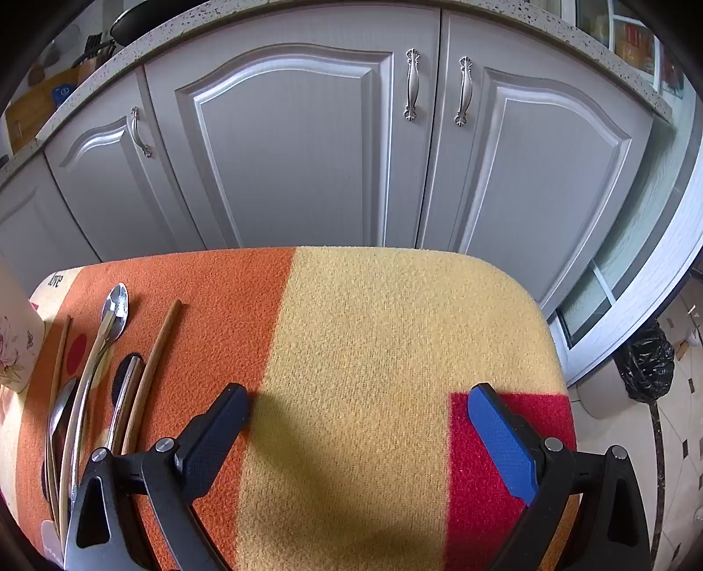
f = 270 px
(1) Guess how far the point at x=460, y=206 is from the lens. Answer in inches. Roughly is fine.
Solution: Maybe 16 inches.
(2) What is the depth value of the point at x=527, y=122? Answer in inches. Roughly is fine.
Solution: The depth is 10 inches.
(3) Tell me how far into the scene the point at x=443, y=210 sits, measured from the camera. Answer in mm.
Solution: About 426 millimetres.
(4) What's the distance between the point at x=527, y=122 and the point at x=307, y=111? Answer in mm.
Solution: They're about 326 millimetres apart.
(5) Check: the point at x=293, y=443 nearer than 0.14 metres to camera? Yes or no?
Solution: Yes.
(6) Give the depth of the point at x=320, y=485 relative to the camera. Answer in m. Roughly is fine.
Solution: It's 0.09 metres away.
